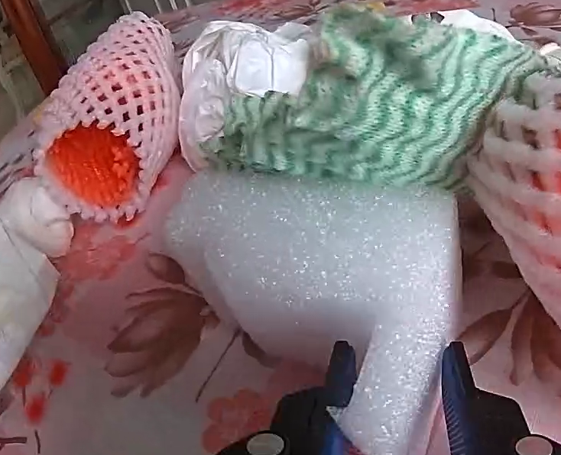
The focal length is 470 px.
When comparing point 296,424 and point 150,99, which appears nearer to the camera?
point 296,424

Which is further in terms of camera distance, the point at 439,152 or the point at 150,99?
the point at 150,99

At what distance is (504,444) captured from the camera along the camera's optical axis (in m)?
0.071

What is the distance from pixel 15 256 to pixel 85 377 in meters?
0.056

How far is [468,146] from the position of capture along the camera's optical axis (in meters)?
0.105

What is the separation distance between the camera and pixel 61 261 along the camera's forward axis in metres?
0.239

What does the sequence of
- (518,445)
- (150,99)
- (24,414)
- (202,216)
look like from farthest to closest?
(150,99)
(24,414)
(202,216)
(518,445)

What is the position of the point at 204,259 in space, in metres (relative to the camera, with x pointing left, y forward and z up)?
(0.021, 0.129, -0.009)

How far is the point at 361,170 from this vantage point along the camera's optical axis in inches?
4.59

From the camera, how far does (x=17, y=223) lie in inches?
8.57

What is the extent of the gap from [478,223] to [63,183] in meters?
0.187

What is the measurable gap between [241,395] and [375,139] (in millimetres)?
93

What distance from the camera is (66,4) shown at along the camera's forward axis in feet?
4.327

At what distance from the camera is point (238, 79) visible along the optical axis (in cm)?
20.6

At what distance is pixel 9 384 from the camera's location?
7.52 inches

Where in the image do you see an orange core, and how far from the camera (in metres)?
(93, 166), 0.218 metres

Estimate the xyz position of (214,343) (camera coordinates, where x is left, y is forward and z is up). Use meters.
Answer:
(0.025, 0.168, -0.042)

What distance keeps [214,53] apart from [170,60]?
4.2 cm

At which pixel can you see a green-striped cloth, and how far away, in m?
(377,106), 0.105 m
